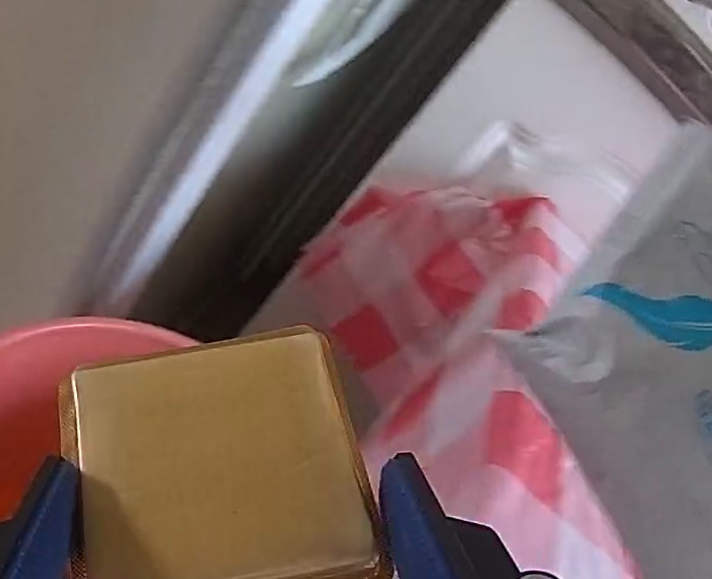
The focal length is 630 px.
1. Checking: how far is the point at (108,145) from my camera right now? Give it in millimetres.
About 322 millimetres.
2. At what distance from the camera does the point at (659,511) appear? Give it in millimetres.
Somewhere near 148 millimetres.
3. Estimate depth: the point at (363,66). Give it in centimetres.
66.6 centimetres, roughly.
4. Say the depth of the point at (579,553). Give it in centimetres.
That's 25.6 centimetres.
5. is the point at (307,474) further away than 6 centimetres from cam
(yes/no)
Yes
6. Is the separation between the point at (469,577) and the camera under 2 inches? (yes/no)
No
